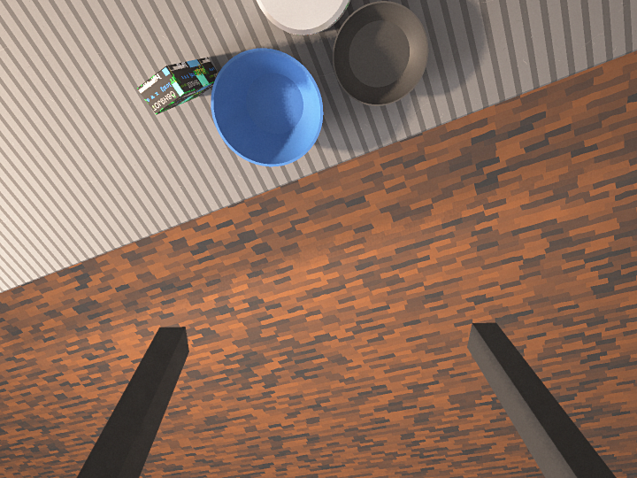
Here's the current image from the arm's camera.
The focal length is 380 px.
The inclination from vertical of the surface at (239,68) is 29 deg.
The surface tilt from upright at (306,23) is 90 deg.
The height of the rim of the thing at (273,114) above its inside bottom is 0.037 m.
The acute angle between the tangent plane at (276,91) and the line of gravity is 90 deg.
